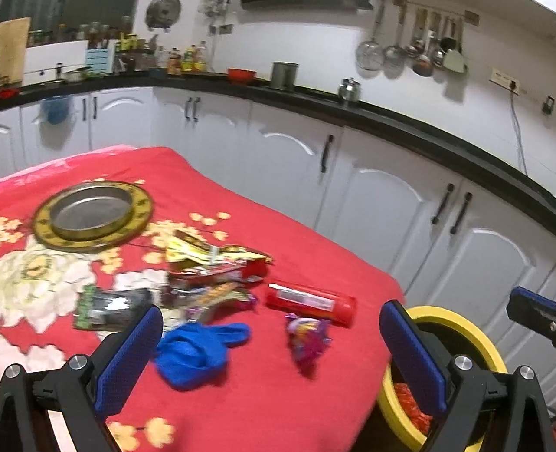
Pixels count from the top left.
Q: At what distance from the camera does the spot at pixel 251,113 appear?
A: It's about 97.5 centimetres away.
Q: Tell me the distance from the viewpoint to the spot at pixel 163,346.
A: 17.8 centimetres from the camera.
Q: In the actual world, the spot at pixel 251,113 is how far from the spot at pixel 166,138?
A: My estimate is 69.1 centimetres.
Q: The spot at pixel 96,41 is how far from the camera?
A: Depth: 122.7 centimetres.
Q: I want to know how far the spot at pixel 104,359 is from the camera.
A: Somewhere near 6.4 centimetres.
Q: Quick one: the spot at pixel 164,188 or the spot at pixel 166,138, which is farther out from the camera?
A: The spot at pixel 166,138 is more distant.
Q: Judging from the image, how far is the spot at pixel 96,41 from the spot at pixel 104,359?
A: Around 217.7 centimetres, point to point.
Q: In the actual world, the spot at pixel 302,290 is how far from the spot at pixel 163,346?
A: Estimated: 14.8 centimetres.
